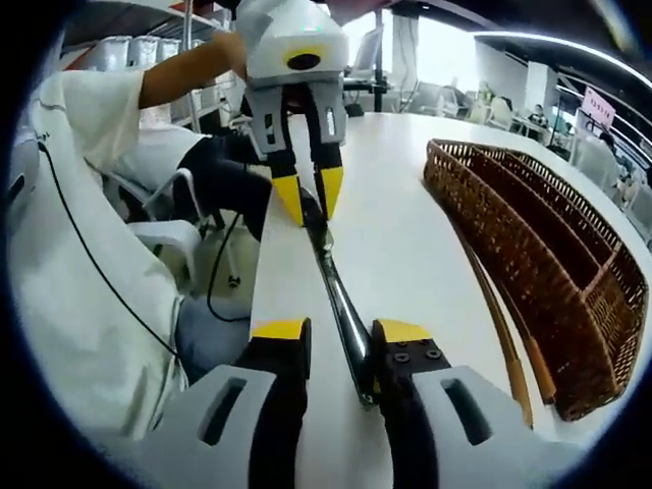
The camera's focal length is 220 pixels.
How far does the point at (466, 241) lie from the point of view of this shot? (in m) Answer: The depth is 0.17 m.
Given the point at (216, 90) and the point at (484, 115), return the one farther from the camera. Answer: That would be the point at (484, 115).
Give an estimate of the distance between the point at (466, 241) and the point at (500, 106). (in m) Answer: Somewhere around 3.75 m.
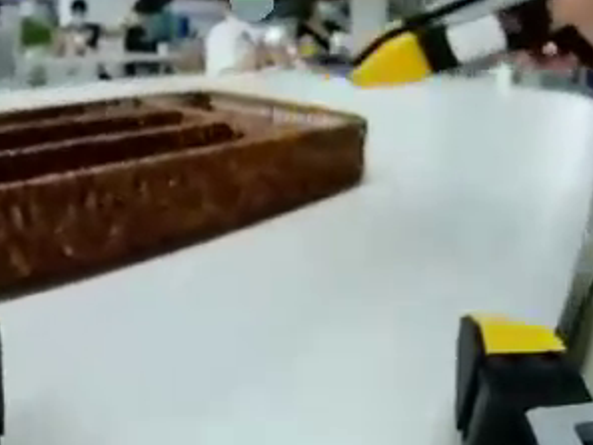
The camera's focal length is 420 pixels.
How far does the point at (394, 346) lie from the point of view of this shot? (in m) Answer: The depth is 0.17 m.
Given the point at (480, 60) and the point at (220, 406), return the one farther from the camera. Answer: That would be the point at (480, 60).
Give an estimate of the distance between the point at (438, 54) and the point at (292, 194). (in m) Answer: Somewhere around 0.14 m.
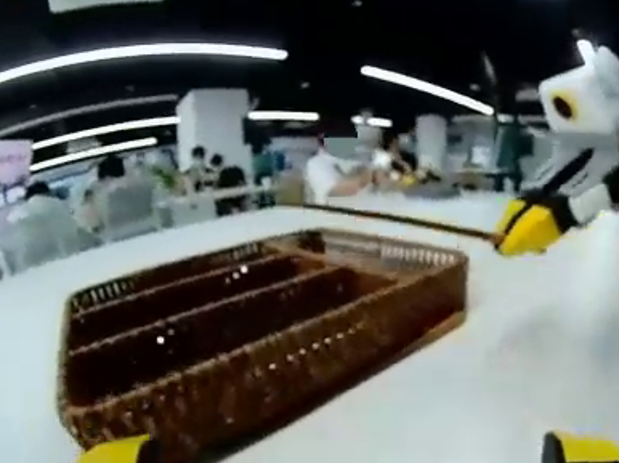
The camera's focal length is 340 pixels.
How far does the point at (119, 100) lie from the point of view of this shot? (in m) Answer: The depth is 3.85 m.
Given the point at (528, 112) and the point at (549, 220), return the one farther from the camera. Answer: That would be the point at (528, 112).
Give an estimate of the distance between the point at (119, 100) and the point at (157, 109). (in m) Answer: Somewhere around 0.64 m.
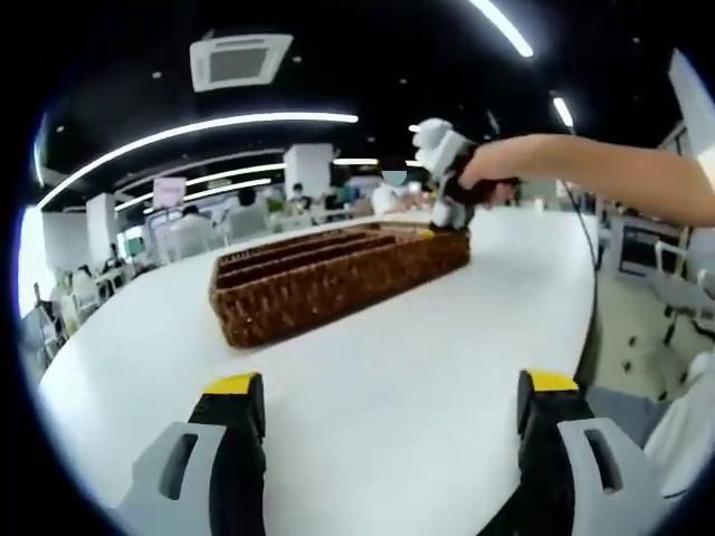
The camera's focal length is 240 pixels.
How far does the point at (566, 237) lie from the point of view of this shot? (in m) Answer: The depth is 0.46 m.
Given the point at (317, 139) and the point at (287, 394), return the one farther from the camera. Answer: That would be the point at (317, 139).
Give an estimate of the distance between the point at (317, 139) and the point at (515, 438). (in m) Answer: Somewhere around 4.84 m.
